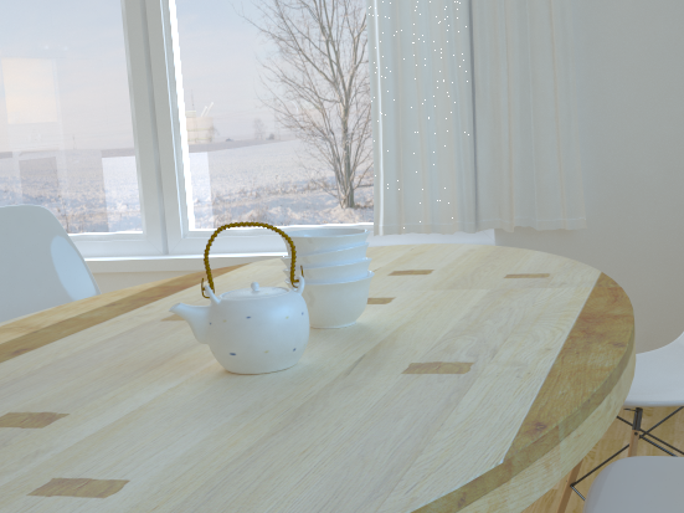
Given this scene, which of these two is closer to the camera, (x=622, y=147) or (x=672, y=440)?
(x=672, y=440)

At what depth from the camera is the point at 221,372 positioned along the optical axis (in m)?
1.58

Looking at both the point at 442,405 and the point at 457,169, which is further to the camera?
the point at 457,169

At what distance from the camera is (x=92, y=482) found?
114cm

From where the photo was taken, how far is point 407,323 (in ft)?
5.99

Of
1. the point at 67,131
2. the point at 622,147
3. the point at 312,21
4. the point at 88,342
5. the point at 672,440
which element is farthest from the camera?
the point at 67,131

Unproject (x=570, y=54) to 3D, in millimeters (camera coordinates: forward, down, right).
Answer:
(3762, -703, 793)

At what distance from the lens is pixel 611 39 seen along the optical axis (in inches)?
149

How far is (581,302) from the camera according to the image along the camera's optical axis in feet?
6.20

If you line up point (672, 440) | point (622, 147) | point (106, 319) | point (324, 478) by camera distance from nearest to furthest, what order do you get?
point (324, 478)
point (106, 319)
point (672, 440)
point (622, 147)

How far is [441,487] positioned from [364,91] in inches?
128

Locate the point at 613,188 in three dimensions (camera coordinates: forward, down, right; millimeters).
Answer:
(3846, -242, 965)

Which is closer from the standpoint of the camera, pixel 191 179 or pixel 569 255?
pixel 569 255

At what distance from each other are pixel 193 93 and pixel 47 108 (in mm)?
656

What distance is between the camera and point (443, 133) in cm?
389

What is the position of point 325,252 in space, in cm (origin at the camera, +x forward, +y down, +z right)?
(178, -1, -3)

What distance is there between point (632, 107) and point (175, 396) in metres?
2.72

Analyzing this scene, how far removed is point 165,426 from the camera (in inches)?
52.2

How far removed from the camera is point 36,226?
2.83m

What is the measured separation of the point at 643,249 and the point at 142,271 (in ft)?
6.40

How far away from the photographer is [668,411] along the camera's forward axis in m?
3.66

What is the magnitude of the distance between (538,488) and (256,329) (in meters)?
0.50

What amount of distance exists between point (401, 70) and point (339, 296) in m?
2.25
